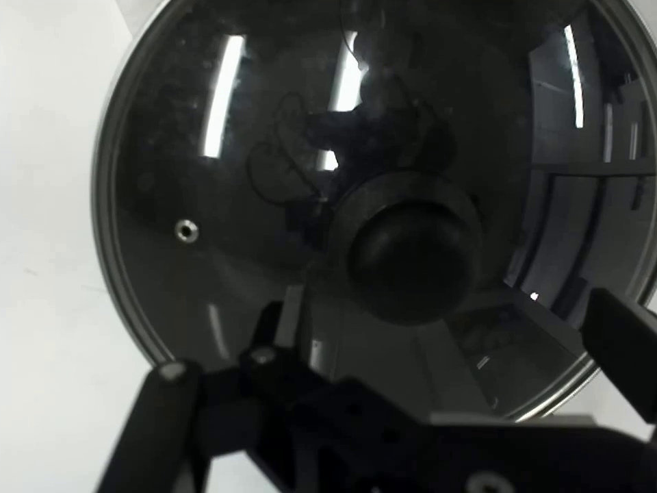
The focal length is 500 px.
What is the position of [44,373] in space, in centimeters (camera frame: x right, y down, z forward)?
(-19.9, 8.9, 36.2)

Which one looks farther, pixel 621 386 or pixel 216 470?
pixel 216 470

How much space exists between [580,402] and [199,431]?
0.366 m

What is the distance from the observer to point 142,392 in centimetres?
10.3

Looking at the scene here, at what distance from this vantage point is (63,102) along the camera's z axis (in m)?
0.307

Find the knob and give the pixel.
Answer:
(410, 264)

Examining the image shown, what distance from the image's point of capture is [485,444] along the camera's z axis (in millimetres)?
89

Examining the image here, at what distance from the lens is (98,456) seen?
15.08 inches

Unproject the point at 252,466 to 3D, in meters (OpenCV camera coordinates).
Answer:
(-0.058, 0.169, 0.388)

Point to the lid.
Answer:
(220, 185)

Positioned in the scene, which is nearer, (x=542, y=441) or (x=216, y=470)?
(x=542, y=441)

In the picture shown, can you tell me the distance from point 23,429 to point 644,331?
407mm

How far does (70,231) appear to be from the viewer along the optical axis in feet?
1.087

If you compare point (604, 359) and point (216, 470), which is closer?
point (604, 359)

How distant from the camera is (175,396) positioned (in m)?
0.101

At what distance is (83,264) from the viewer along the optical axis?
338 mm

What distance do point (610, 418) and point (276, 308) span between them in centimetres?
35.8

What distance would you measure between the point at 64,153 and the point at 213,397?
26.4 centimetres

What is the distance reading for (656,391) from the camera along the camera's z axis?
12.3cm
